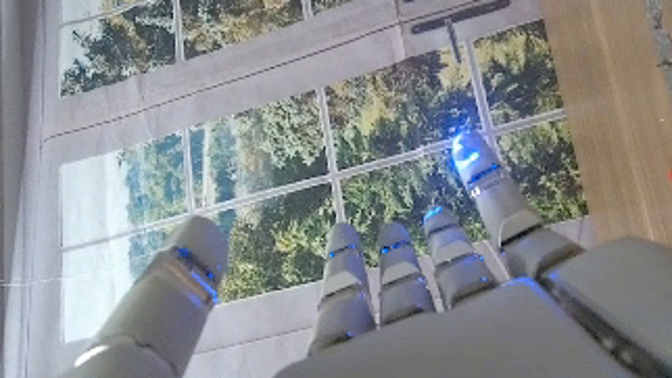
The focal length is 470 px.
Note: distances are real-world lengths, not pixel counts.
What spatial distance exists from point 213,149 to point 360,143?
19.8 cm

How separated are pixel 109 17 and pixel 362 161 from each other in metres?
0.458

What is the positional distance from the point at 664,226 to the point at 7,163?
81.7cm

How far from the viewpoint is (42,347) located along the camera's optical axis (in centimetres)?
63.8

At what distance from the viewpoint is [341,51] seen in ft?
2.028

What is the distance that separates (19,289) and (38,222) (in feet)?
0.277

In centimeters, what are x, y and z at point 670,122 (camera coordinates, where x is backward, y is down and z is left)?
(-26.4, -3.7, -20.3)

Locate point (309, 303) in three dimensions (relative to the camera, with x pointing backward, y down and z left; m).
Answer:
(-0.550, 0.125, 0.027)

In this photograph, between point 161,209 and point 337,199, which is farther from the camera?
point 161,209

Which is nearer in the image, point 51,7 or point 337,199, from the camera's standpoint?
point 337,199

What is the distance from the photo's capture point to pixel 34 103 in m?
0.751

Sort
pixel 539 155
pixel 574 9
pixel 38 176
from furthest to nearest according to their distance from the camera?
1. pixel 38 176
2. pixel 539 155
3. pixel 574 9

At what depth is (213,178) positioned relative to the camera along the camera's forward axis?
0.630 m

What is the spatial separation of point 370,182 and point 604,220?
0.853 ft

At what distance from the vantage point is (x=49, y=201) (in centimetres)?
69.7

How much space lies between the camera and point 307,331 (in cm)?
54.3

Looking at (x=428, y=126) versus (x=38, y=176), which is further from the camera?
(x=38, y=176)

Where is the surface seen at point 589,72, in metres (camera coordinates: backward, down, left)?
(-0.401, -0.096, -0.229)

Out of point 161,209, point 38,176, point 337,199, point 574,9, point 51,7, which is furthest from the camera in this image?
point 51,7

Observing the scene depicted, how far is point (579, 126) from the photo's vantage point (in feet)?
1.514

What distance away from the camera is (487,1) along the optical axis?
0.570 metres

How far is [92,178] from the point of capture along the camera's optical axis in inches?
27.01

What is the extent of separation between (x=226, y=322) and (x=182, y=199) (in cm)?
16.3
